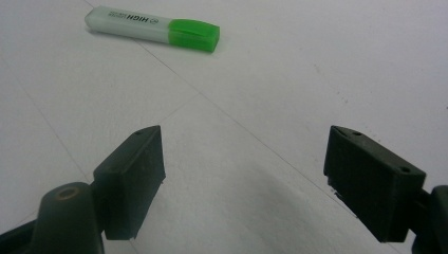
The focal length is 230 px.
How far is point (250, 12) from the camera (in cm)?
23.2
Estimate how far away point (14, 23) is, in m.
0.218
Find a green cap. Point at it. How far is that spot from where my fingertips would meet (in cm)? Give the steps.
Where the fingertips would meet: at (241, 140), depth ≈ 11.2 cm
Green cap: at (193, 34), depth ≈ 18.9 cm
Ahead = object depth - fingertip depth = 18.9 - 11.2 = 7.7 cm
Right of the fingertips ≈ -3.3 cm
Down from the fingertips ≈ -8.3 cm
Total distance = sqrt(ahead^2 + right^2 + down^2) = sqrt(7.7^2 + (-3.3)^2 + (-8.3)^2) = 11.8 cm
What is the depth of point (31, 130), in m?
0.154
